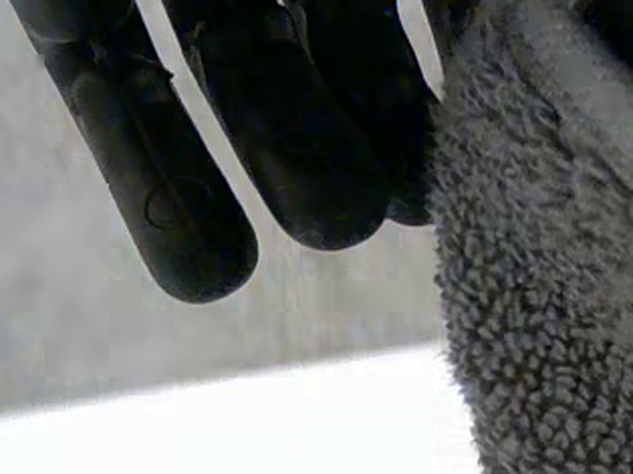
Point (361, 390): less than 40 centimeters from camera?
No
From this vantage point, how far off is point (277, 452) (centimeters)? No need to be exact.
Depth: 52 centimeters.
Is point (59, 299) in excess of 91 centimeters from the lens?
No
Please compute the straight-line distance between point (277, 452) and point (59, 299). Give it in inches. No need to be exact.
About 9 inches.
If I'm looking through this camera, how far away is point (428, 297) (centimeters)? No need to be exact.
Looks like 75 centimeters.
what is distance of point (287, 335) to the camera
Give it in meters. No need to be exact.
Depth: 0.71 meters.
